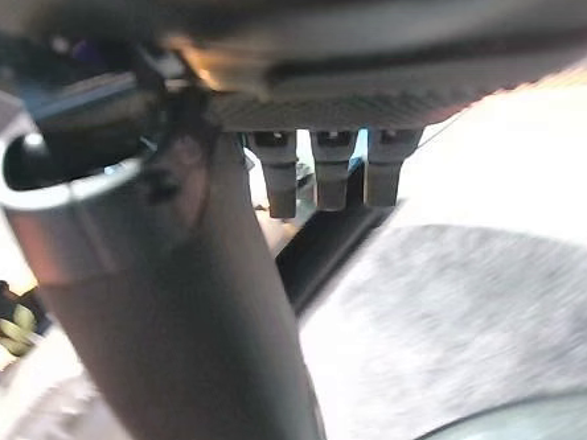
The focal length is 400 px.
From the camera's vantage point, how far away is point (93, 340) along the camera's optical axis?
0.06m

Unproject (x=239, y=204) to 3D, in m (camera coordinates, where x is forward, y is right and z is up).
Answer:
(0.069, -0.009, 0.003)

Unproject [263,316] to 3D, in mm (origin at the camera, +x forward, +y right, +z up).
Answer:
(76, -6, -19)

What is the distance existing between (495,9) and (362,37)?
0.02m

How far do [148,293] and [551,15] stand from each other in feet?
0.22

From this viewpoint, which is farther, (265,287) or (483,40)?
(265,287)

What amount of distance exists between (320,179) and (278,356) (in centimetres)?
7.9

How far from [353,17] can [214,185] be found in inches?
1.20

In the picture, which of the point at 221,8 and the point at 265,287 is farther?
the point at 265,287

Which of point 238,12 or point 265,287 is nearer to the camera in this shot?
point 238,12

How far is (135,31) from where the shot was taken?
0.05 m

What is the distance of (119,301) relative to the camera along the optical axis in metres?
0.06

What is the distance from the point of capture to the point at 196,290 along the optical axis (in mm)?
63

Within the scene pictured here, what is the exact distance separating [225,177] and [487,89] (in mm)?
42

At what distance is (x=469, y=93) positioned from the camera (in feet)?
0.20

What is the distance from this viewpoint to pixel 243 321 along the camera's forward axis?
0.07m

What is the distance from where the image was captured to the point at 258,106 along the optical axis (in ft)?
0.22

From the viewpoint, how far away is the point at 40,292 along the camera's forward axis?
0.06m

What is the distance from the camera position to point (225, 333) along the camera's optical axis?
0.07m

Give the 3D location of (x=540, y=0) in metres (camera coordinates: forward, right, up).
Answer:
(0.050, 0.030, 0.027)

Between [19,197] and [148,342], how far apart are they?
1.12 inches
